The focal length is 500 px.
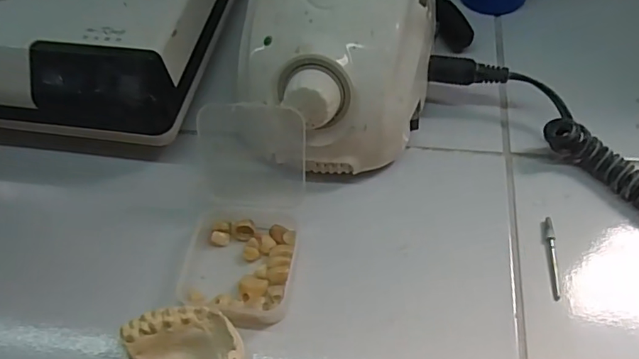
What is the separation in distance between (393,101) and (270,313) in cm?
12.6

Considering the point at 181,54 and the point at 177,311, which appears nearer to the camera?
the point at 177,311

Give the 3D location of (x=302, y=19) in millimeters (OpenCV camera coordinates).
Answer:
(-9, -84, 261)

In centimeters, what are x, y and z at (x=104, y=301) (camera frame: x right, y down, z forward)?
(-24.5, 13.8, 56.8)

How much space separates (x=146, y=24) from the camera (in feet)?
0.917

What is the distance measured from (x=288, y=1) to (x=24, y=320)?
0.430 metres

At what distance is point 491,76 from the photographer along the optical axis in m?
0.293

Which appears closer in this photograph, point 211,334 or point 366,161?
point 211,334

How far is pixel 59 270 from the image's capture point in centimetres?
53.0

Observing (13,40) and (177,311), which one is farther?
(13,40)

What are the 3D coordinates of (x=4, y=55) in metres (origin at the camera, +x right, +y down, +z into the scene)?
(-0.173, -0.068, 0.275)

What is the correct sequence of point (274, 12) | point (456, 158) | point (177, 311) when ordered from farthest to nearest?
point (456, 158) → point (274, 12) → point (177, 311)

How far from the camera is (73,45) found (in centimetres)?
27.3

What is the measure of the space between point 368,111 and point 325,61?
0.111ft

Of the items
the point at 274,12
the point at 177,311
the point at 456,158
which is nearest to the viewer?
the point at 177,311

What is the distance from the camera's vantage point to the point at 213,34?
0.334 metres

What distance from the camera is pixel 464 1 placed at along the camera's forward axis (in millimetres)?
373

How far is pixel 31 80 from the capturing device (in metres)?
0.280

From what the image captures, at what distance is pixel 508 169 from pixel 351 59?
11.6cm

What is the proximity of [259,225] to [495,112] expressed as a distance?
16.4 cm

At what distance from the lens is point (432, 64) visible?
29.9 cm

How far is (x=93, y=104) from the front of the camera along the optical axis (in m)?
0.280

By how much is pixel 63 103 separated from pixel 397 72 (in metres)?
0.187
